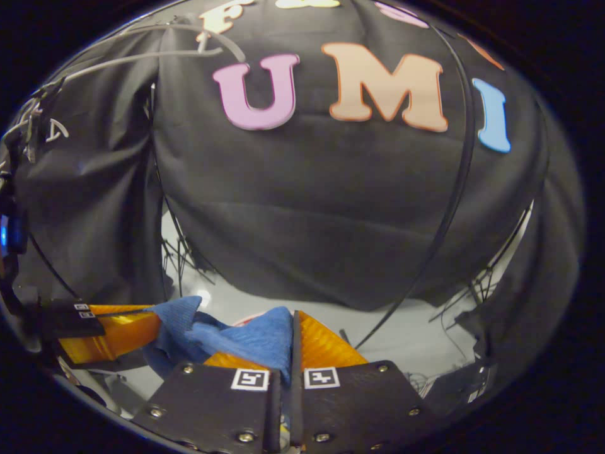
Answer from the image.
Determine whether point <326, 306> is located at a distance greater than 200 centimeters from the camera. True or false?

False.

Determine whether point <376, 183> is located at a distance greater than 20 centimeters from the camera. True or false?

True.

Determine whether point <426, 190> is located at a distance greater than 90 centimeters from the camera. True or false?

False.

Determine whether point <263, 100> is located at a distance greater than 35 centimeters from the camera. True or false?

True.

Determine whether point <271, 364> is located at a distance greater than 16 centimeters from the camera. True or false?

False.

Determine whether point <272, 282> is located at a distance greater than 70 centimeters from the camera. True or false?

True.

